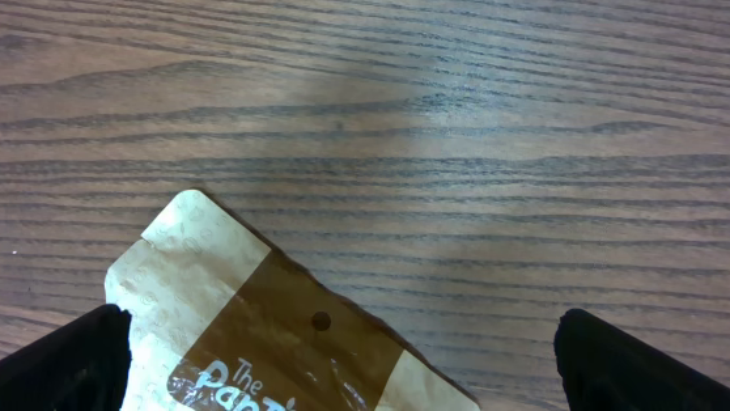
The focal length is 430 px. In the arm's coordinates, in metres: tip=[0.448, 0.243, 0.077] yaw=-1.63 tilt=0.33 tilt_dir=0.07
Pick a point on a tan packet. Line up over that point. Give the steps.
Tan packet: pixel (250, 343)
Going straight down, the gripper lands at: (362, 238)
Offset right in the image ≈ -0.041 m
Offset up in the image ≈ -0.034 m
Image right, in the arm's axes = (cos(yaw), sin(yaw)) = (cos(-1.63), sin(-1.63)) = (-0.059, -0.998)
Image up, in the arm's axes = (-sin(yaw), cos(yaw)) = (0.998, -0.059)
Move = offset right × image right + offset up × image up = -0.041 × (-0.059, -0.998) + (-0.034) × (0.998, -0.059) = (-0.032, 0.043) m
Goal = tip + move = (0.448, 0.243) + (-0.032, 0.043) = (0.416, 0.286) m
Length of the move = √((-0.032)² + 0.043²) = 0.054 m
Already lined up (within 0.02 m)? 0.054 ≥ 0.02, so no
